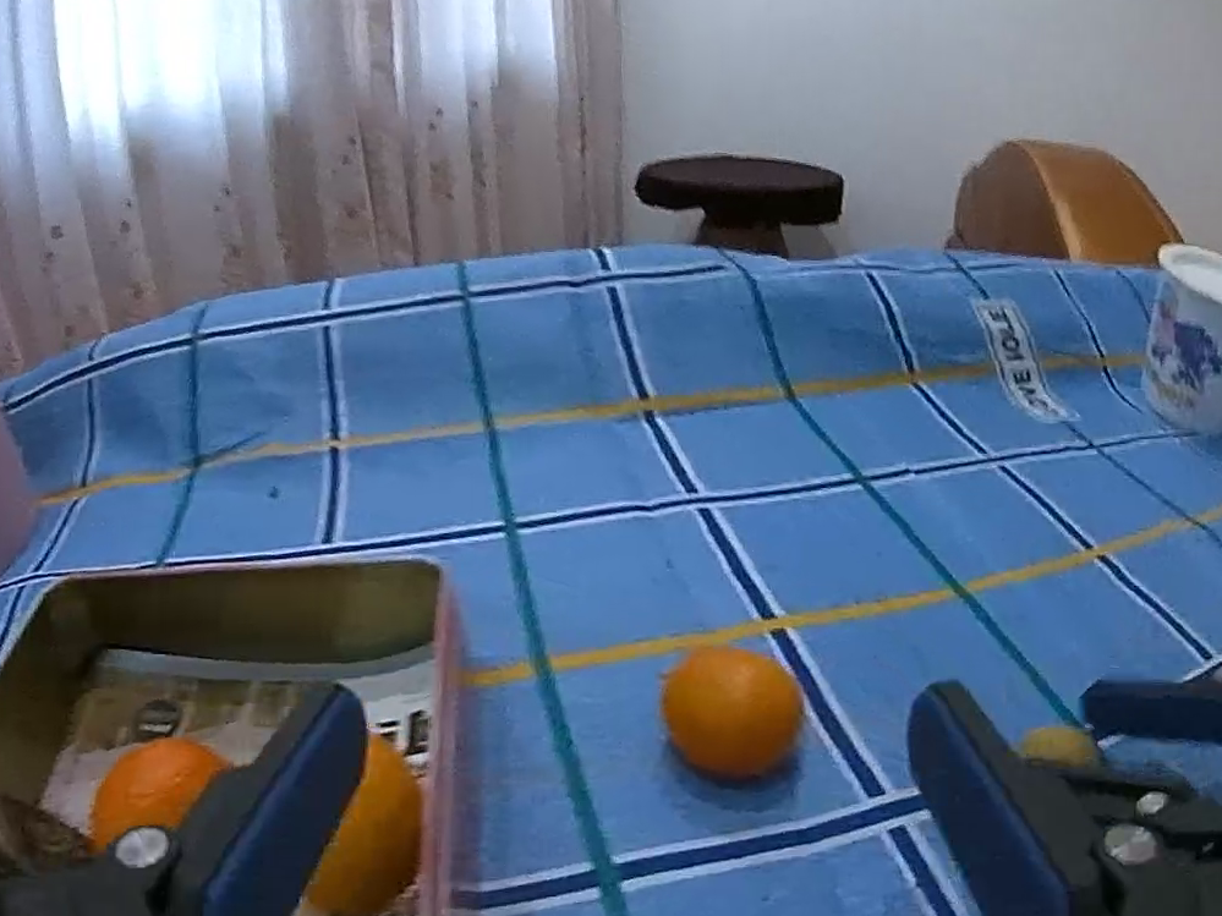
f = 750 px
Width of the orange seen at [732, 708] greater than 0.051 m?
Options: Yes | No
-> No
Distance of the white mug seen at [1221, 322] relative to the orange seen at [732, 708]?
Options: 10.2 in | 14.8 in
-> 14.8 in
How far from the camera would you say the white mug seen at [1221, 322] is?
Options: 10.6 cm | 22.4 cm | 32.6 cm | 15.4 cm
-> 32.6 cm
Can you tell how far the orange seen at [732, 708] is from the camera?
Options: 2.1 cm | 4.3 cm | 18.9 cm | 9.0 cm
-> 18.9 cm
